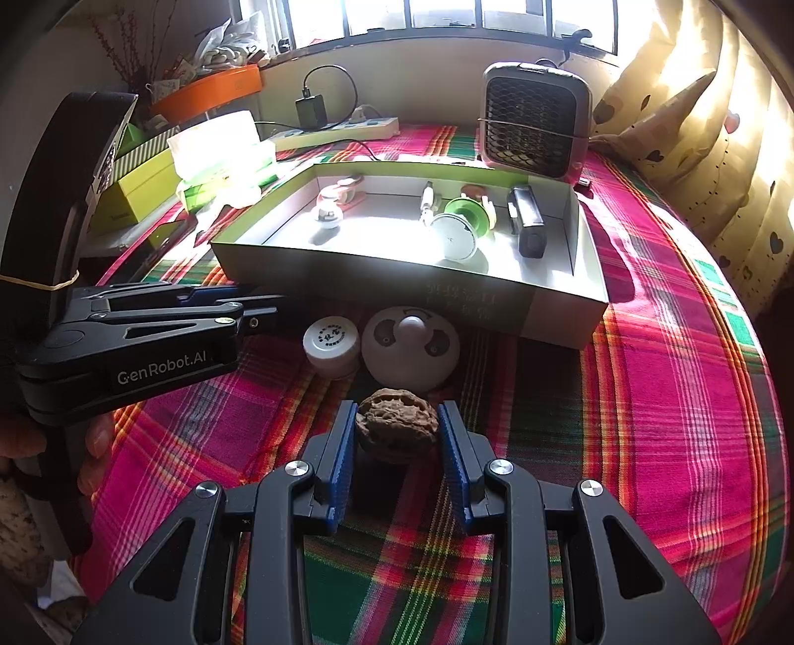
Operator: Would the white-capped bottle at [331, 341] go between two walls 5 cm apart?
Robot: Yes.
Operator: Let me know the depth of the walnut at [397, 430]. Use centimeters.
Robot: Approximately 10.4 cm.
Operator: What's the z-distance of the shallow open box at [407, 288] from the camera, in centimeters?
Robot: Approximately 15.1 cm.
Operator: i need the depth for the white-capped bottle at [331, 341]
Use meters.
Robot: Approximately 0.139 m.
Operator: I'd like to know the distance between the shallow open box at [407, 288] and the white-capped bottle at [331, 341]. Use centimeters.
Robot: Approximately 4.5 cm.
